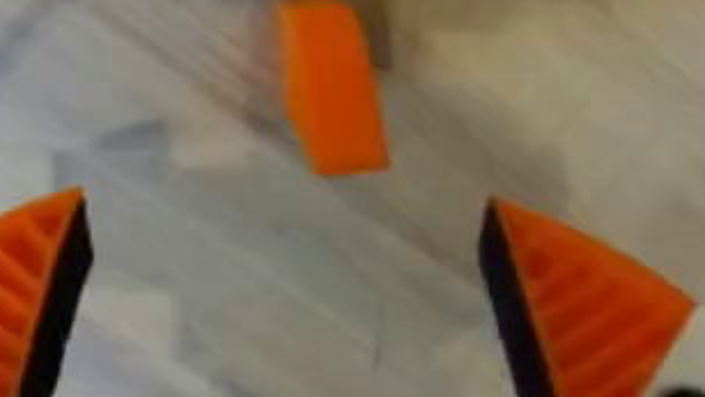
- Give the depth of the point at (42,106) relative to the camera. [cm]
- ~28.5 cm
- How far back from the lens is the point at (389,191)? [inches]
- ~12.4 in
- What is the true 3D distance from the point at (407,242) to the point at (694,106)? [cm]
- ~11.8 cm
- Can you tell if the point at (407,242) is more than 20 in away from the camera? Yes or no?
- no
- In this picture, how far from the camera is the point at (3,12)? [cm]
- ~27.4 cm
